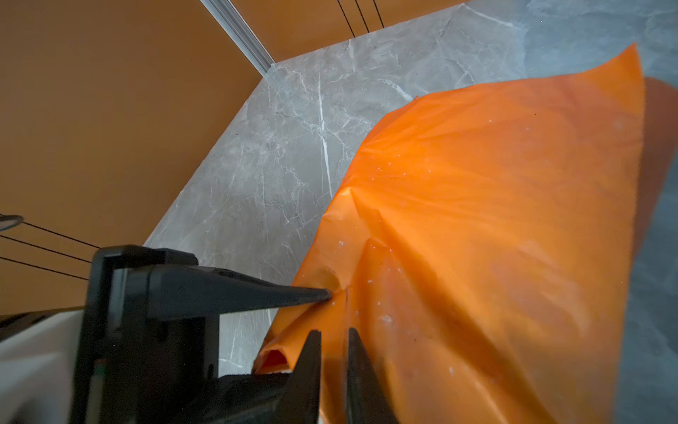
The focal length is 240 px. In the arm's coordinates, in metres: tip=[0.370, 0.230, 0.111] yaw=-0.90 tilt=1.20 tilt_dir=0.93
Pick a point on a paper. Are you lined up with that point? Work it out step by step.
Paper: pixel (477, 220)
Where the gripper would land, going straight down: (343, 344)
Gap right in the picture ≈ 0.065 m
Gap up in the picture ≈ 0.038 m
Picture right, in the arm's axes = (cos(yaw), sin(yaw)) = (cos(-0.90), sin(-0.90)) = (0.622, -0.783)
Picture up, in the arm's axes = (-sin(yaw), cos(yaw)) = (0.783, 0.622)
Move = gap right × picture right + gap up × picture up = 0.065 × (0.622, -0.783) + 0.038 × (0.783, 0.622) = (0.070, -0.027) m
Goal = tip + move = (0.370, 0.230) + (0.070, -0.027) = (0.440, 0.203) m
Distance to move = √(0.070² + (-0.027)²) = 0.075 m
Lined up (within 0.02 m)? 0.075 ≥ 0.02, so no
